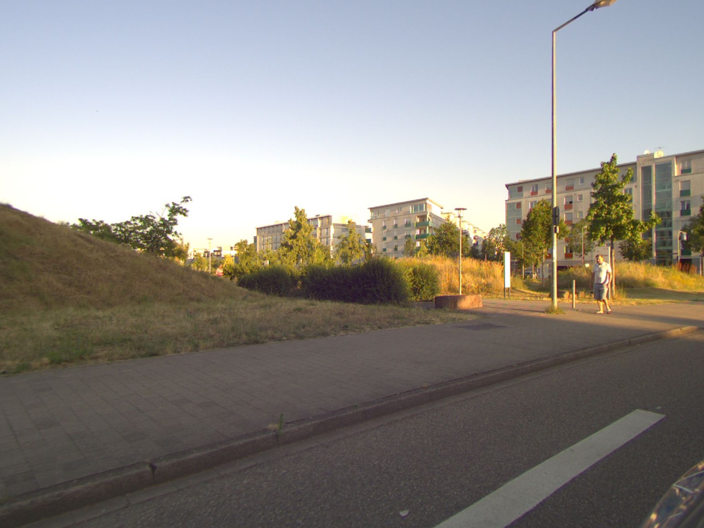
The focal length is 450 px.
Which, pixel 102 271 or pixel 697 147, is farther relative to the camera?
pixel 697 147

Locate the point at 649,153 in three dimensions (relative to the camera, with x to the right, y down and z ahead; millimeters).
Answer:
(46011, -16580, 72970)

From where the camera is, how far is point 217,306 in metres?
12.0

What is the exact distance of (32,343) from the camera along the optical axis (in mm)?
6473

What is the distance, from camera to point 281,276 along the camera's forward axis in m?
20.8

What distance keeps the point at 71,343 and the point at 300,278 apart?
582 inches

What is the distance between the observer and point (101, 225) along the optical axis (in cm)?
2586

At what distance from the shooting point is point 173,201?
1980 cm

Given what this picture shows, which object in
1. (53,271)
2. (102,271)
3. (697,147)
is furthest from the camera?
(697,147)

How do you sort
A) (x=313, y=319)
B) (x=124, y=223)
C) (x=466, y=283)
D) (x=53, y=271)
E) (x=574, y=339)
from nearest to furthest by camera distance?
(x=574, y=339), (x=313, y=319), (x=53, y=271), (x=124, y=223), (x=466, y=283)

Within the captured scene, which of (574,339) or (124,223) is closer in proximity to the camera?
(574,339)

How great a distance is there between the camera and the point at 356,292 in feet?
55.3

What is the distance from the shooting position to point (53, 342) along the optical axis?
677cm

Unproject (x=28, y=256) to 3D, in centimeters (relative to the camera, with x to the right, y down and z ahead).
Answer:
(-1019, -22, 1363)

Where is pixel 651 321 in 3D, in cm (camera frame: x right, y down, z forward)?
(723, 134, 1139)

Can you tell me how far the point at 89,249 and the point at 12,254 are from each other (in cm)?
252

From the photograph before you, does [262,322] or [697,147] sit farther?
[697,147]

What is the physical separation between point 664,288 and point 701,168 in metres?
54.9

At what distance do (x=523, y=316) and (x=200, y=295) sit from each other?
409 inches

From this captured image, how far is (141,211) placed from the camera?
76.9ft

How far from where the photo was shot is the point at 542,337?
861cm

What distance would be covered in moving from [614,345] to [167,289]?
12982 mm

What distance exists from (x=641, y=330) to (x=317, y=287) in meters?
11.3
